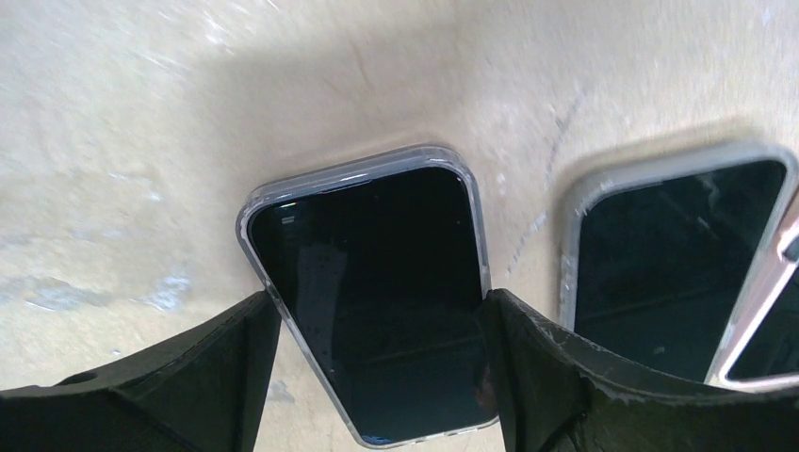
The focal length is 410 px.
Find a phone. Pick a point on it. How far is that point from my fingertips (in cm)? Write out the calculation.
Where the fingertips would meet: pixel (384, 298), depth ≈ 14.8 cm
Phone: pixel (362, 237), depth ≈ 13.1 cm
Ahead = object depth − fingertip depth = 13.1 − 14.8 = -1.7 cm
Right of the fingertips ≈ -0.6 cm
Down from the fingertips ≈ -2.2 cm
Distance = √(ahead² + right² + down²) = √((-1.7)² + (-0.6)² + (-2.2)²) = 2.8 cm
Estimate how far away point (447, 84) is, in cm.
11.5
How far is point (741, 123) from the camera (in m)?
0.134
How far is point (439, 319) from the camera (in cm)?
15.4
